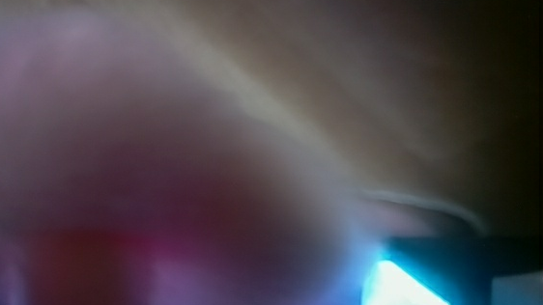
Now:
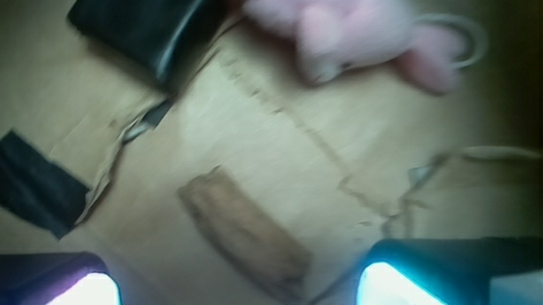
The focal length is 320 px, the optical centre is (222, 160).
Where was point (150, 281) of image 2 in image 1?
out of view
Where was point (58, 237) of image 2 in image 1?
out of view
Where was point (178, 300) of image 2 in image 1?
out of view
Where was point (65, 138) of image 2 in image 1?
out of view
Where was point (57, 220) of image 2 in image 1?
out of view
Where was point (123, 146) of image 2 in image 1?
out of view
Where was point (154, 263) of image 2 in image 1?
out of view
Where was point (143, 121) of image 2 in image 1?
out of view
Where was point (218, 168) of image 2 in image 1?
out of view
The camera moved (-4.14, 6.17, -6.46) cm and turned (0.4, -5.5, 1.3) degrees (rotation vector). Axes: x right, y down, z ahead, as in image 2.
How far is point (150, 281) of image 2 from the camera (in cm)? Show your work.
In image 1: out of view, so can't triangulate
Depth ≈ 13.0 cm
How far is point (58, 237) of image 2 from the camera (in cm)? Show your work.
In image 1: out of view, so can't triangulate
Depth ≈ 13.0 cm
